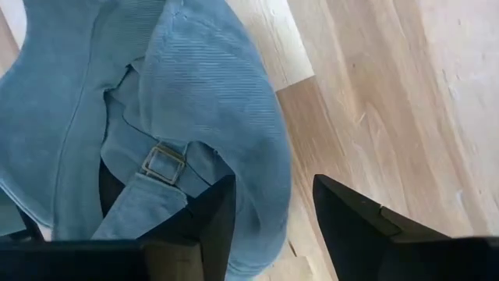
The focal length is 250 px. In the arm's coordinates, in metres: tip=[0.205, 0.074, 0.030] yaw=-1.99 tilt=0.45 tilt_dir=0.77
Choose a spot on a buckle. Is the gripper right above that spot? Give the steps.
Buckle: at (163, 163)
Where the gripper would land: (300, 161)
Error right in the image ≈ -0.079 m
Error up in the image ≈ -0.005 m
Image right, in the arm's axes = (cos(yaw), sin(yaw)) = (cos(-1.99), sin(-1.99)) = (-0.407, -0.913)
Image up, in the arm's axes = (-sin(yaw), cos(yaw)) = (0.913, -0.407)
Move = error right · image right + error up · image up = -0.079 · (-0.407, -0.913) + (-0.005) · (0.913, -0.407) = (0.028, 0.074) m
Target = tip + move = (0.205, 0.074) + (0.028, 0.074) = (0.233, 0.148) m
Length of the move = √(0.028² + 0.074²) = 0.079 m
Lined up (within 0.02 m)? 0.079 ≥ 0.02, so no
